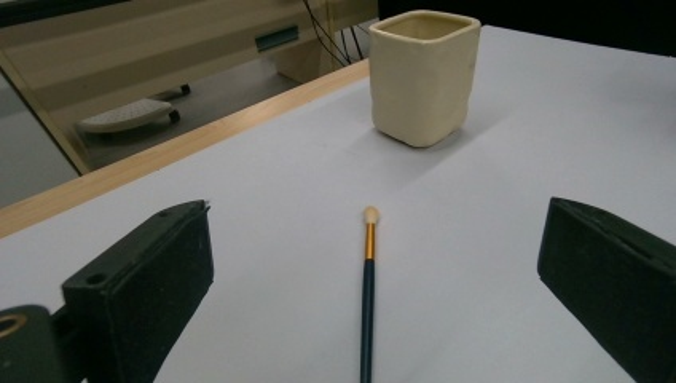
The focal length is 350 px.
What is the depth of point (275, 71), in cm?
222.2
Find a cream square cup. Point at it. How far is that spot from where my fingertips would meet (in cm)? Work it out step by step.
Where the fingertips would meet: pixel (368, 214), depth: about 11.4 cm
Cream square cup: pixel (424, 74), depth: about 29.4 cm
Forward = object depth - fingertip depth = 29.4 - 11.4 = 18.0 cm
Right of the fingertips: about 6.4 cm
Down from the fingertips: about -10.7 cm
Total distance = sqrt(forward^2 + right^2 + down^2) = sqrt(18.0^2 + 6.4^2 + (-10.7)^2) = 21.9 cm
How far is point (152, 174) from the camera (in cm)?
36.4
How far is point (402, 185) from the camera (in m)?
0.312
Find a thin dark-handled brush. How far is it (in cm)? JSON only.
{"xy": [367, 291], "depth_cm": 22.7}
